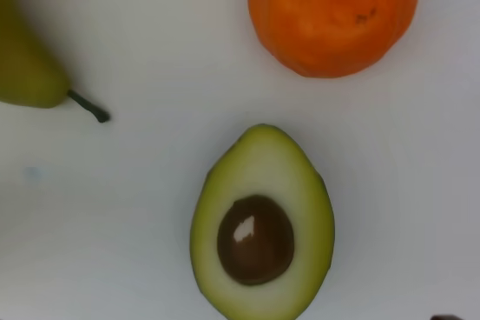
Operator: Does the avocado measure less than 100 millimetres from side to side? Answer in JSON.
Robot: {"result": true}
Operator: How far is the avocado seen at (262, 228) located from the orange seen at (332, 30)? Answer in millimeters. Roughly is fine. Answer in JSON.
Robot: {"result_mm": 88}
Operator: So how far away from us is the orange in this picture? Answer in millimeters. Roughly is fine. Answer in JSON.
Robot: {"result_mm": 221}
